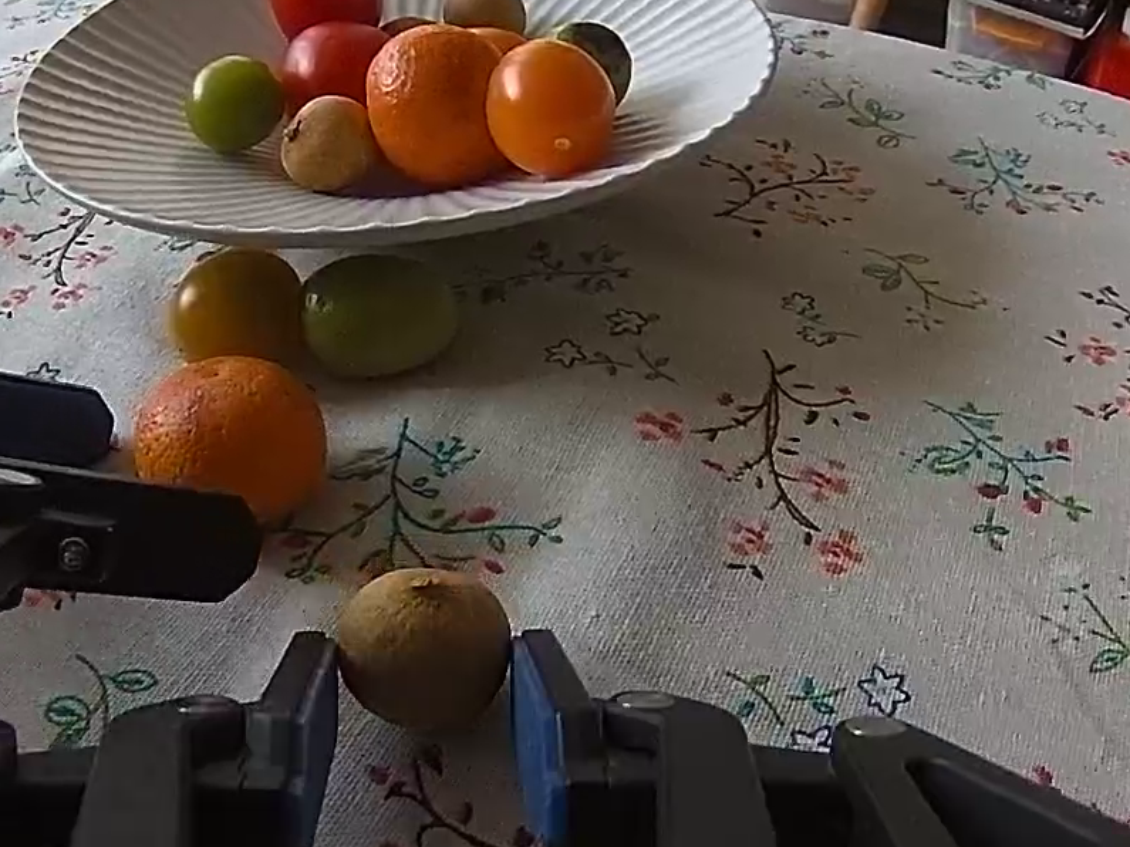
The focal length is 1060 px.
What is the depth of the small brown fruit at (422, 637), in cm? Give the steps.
Actual span: about 2.4 cm
Opposite edges: (403, 730), (437, 570)
Apparent span = sqrt((437 - 403)^2 + (730 - 570)^2) = 164 px
Distance from the camera = focal length * actual span / apparent span = 1060 * 2.4 / 164 = 15.5 cm
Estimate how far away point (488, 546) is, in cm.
19.6
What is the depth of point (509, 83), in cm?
23.6
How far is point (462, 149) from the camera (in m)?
0.255
